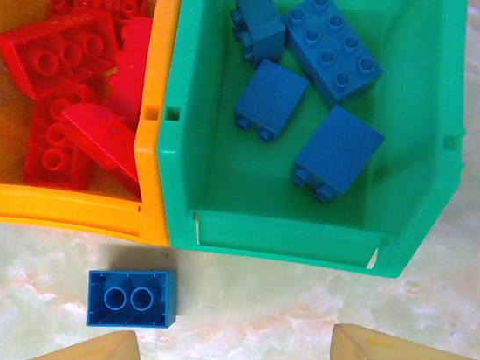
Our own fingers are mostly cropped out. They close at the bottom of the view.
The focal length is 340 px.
How far does the hand need to go straight ahead to be even with the orange bin at (x=51, y=205) in millimetres? Answer: 100
Which side would I find the orange bin at (x=51, y=205) on relative to my fingers, left or right? Answer: left
